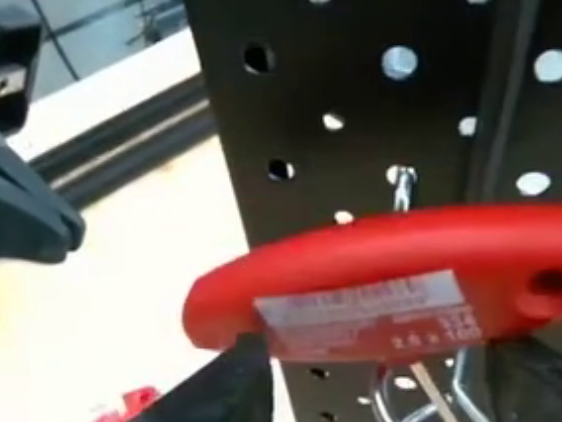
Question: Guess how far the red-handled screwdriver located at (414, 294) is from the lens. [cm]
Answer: 9 cm

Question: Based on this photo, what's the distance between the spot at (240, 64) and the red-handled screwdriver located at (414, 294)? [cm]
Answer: 6 cm

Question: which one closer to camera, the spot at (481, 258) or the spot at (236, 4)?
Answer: The spot at (481, 258)

